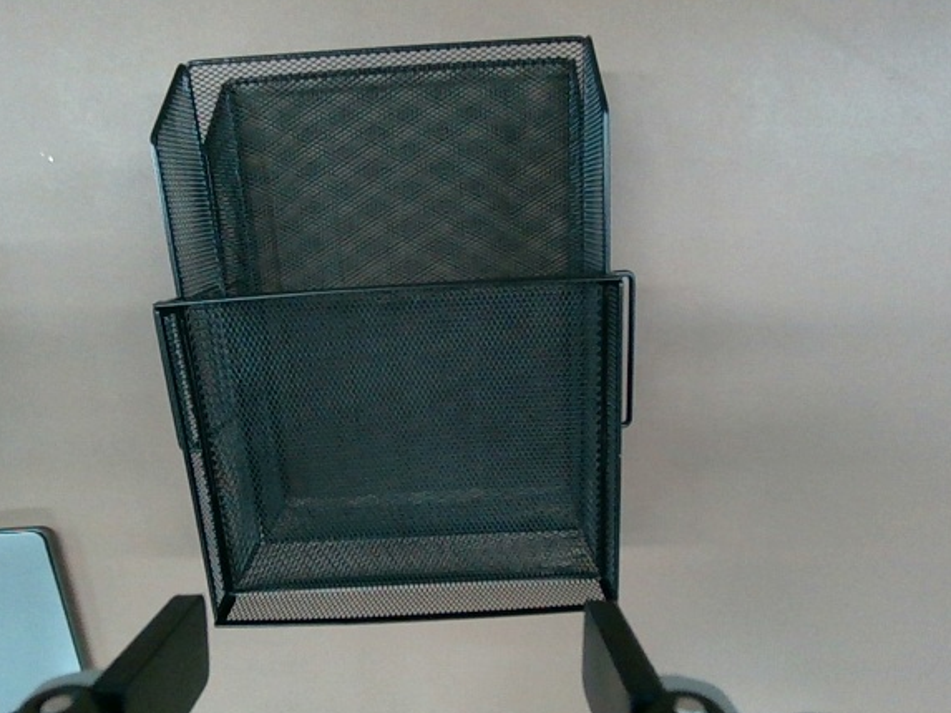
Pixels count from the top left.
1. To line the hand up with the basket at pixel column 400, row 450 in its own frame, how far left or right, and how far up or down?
2.0cm to the left, then 3.5cm down
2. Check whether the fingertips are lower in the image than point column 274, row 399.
yes
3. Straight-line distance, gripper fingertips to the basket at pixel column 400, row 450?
approx. 35.2cm
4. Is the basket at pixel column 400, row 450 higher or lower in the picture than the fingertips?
higher
